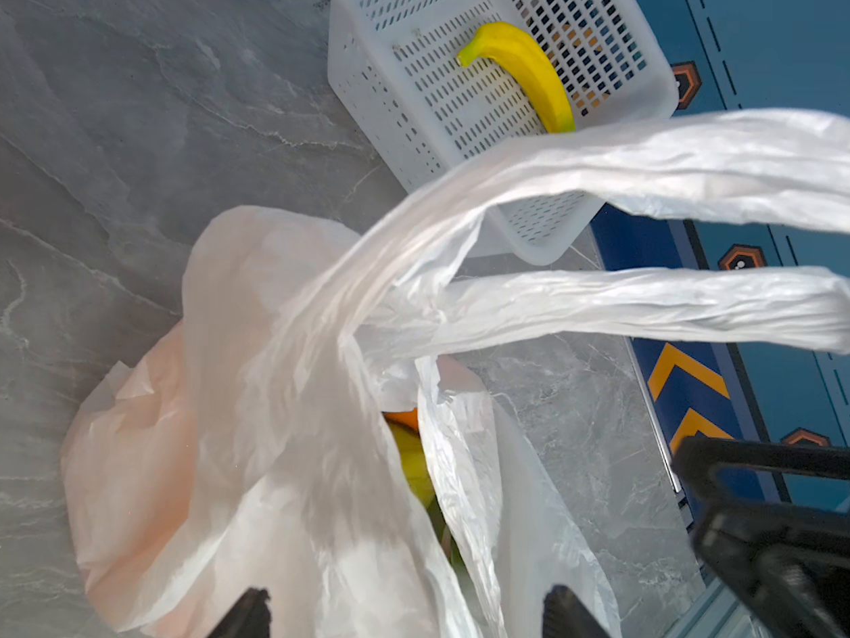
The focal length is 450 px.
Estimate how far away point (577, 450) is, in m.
0.468
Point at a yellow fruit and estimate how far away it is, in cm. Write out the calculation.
Position in the image: (503, 42)
Opposite edges: (475, 35), (571, 108)
Apparent size = √((571 − 475)² + (108 − 35)²) = 121 px
Actual size ≈ 12.7 cm
Depth = focal length × actual size / apparent size = 450 × 12.7 / 121 = 47.2 cm
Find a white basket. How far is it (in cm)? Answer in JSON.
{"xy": [462, 123], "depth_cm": 46.3}
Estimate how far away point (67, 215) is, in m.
0.288
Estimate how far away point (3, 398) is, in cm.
25.7
